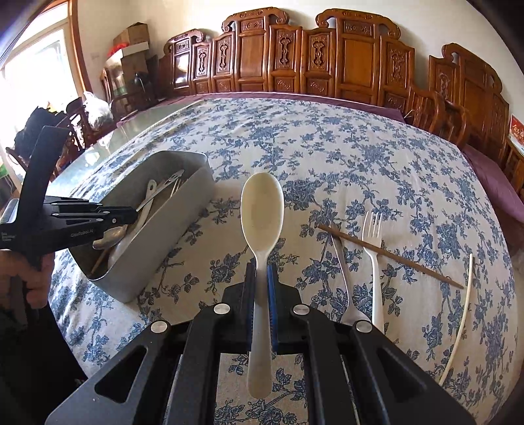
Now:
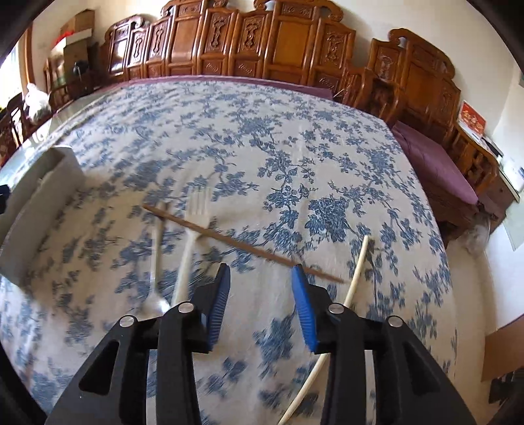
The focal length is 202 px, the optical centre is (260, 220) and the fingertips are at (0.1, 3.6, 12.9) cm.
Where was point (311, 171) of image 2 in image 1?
[430, 201]
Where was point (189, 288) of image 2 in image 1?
[381, 300]
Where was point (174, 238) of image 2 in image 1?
[356, 257]
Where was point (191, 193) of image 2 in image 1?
[355, 217]
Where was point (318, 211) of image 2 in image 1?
[442, 235]
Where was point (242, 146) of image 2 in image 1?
[375, 174]
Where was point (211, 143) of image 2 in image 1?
[348, 168]
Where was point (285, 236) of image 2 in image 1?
[429, 255]
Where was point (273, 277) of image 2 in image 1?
[428, 286]
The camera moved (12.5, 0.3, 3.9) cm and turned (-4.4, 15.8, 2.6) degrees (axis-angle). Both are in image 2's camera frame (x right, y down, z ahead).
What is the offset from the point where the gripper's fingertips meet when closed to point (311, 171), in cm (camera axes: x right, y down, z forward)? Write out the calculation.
Match in image 1: (430, 201)
Lens distortion: too large to triangulate
Depth by eye: about 25.5 cm
Right of the camera: about 6.7 cm
Down from the camera: about -6.5 cm
From the fingertips = (right, down, depth) - fingertips = (6.7, -6.5, 25.5) - (0.1, 3.6, 12.9) = (6.6, -10.1, 12.6) cm
Would closing now pinch that exact spot? no
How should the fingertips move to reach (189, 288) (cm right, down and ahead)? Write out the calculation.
Match in image 1: (381, 300)
Lens distortion: too large to triangulate
Depth by eye: about 14.7 cm
Right of the camera: about -5.7 cm
Down from the camera: about 5.4 cm
From the fingertips = (right, down, depth) - fingertips = (-5.7, 5.4, 14.7) - (0.1, 3.6, 12.9) = (-5.8, 1.8, 1.8) cm
Would closing now pinch that exact spot? no
